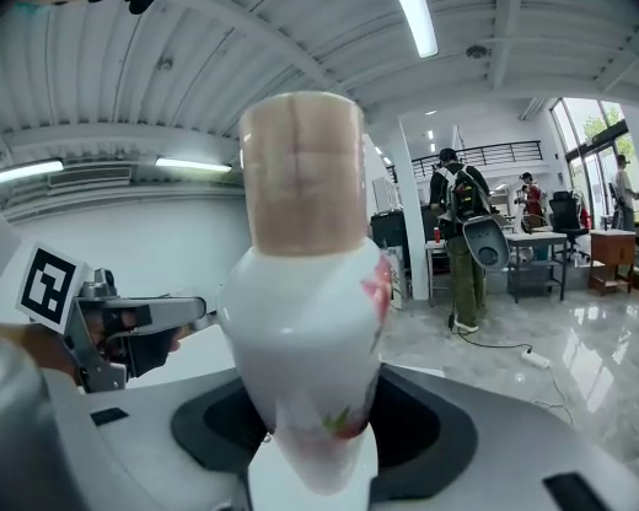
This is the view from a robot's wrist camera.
In the real scene, pixel (483, 340) and pixel (407, 345) are separated by 0.69 m, point to point.
The distance between the lens and pixel (172, 243) is 2.88 m.
Pixel (446, 340) and pixel (232, 195) sit about 4.50 m from each other.
Of the two, pixel (204, 200) and pixel (483, 340), the farther is pixel (204, 200).
Pixel (232, 195) appears at a camera distance of 3.86 m.
